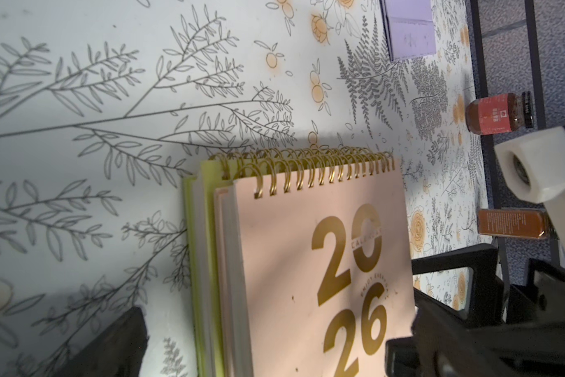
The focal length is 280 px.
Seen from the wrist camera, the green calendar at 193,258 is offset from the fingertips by 4 centimetres left.
